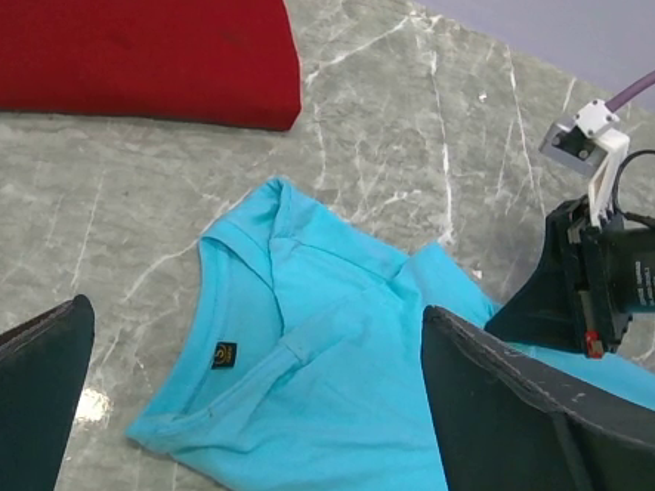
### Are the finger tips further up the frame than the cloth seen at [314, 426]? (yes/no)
yes

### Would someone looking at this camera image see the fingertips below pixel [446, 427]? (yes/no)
no

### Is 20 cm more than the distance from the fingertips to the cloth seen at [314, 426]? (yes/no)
no

